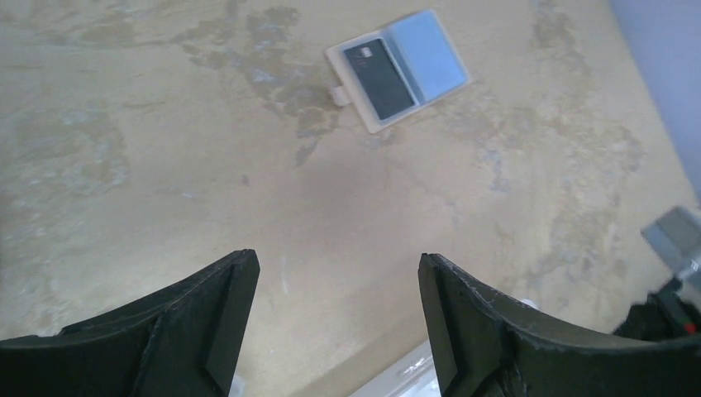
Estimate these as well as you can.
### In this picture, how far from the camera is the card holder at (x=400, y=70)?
about 40.5 cm

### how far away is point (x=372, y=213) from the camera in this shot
about 38.0 cm

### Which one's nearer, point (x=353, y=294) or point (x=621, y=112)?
point (x=353, y=294)

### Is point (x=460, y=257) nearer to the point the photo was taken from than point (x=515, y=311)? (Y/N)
N

